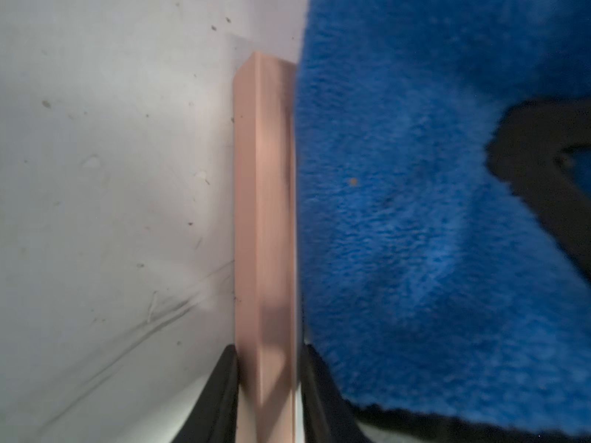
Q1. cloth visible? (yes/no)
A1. Yes.

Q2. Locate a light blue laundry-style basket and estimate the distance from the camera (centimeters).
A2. Not in the image.

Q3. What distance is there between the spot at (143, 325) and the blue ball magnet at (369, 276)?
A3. Not in the image.

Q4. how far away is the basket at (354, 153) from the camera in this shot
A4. Basket not found.

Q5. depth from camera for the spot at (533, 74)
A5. ~6.8 cm.

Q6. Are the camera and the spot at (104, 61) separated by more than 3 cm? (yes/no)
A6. Yes.

